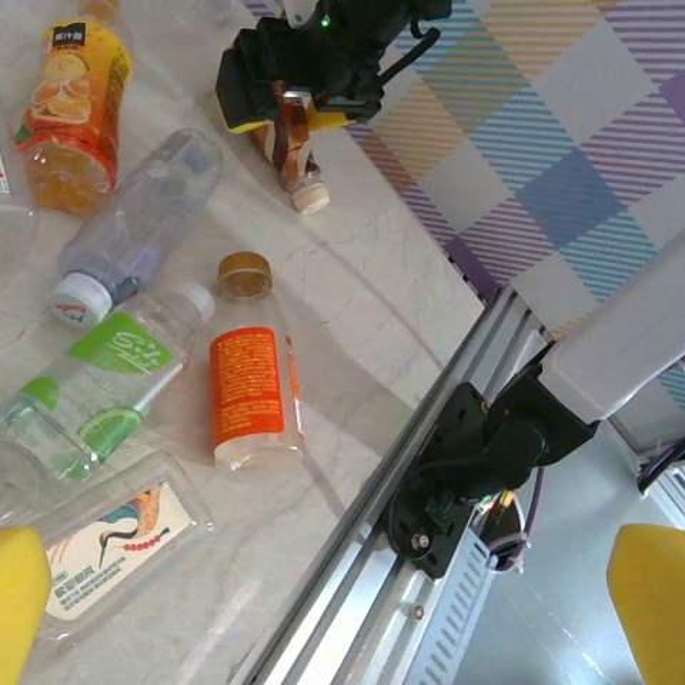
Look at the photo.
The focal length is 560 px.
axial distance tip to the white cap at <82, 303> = 23.4 centimetres
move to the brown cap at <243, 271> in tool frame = left: 5.8 centimetres, down: 5.9 centimetres and forward: 32.1 centimetres
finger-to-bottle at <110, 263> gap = 29.0 centimetres
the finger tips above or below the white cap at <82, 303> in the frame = below
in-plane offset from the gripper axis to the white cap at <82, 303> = left: 14.0 centimetres and down: 4.8 centimetres
